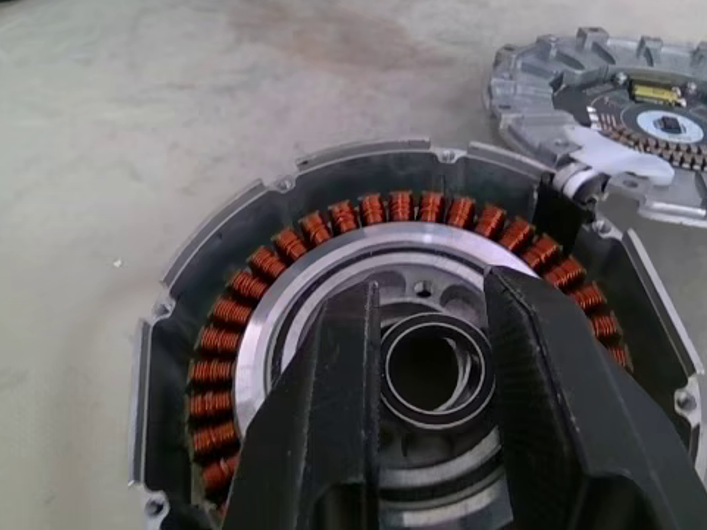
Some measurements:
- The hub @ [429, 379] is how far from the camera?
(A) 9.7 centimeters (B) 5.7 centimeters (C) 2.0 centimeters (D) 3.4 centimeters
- (A)
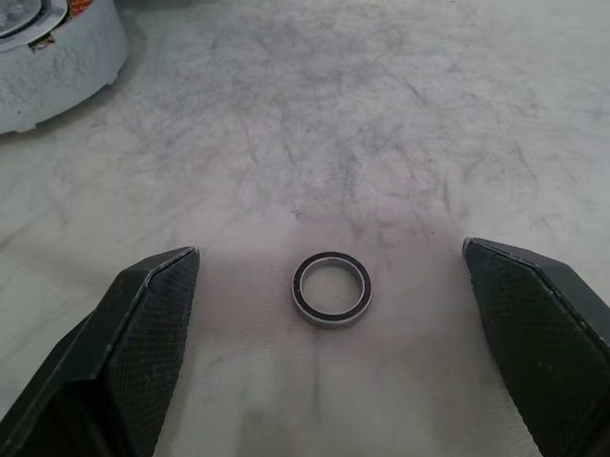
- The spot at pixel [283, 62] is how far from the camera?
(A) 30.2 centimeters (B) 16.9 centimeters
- (B)
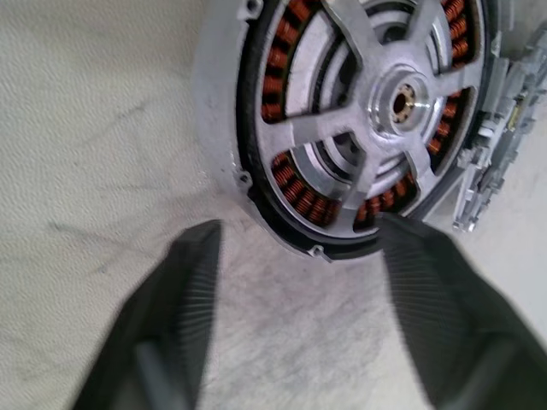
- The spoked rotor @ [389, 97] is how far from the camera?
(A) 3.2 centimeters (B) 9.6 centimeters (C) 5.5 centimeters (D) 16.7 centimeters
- (B)
